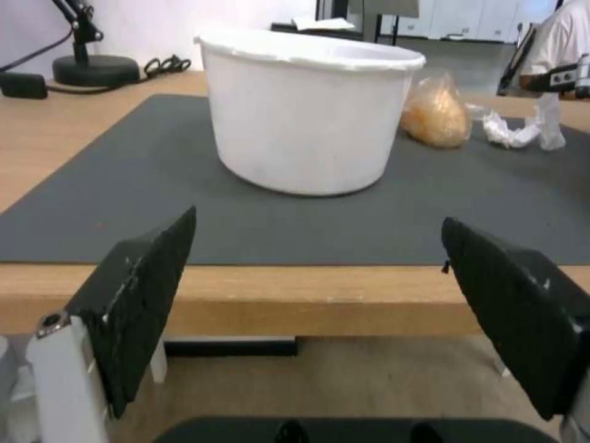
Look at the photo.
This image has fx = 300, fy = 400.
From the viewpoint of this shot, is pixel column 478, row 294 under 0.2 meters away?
yes
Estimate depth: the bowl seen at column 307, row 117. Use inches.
9 inches
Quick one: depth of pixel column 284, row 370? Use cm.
109 centimeters
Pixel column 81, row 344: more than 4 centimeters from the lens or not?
yes
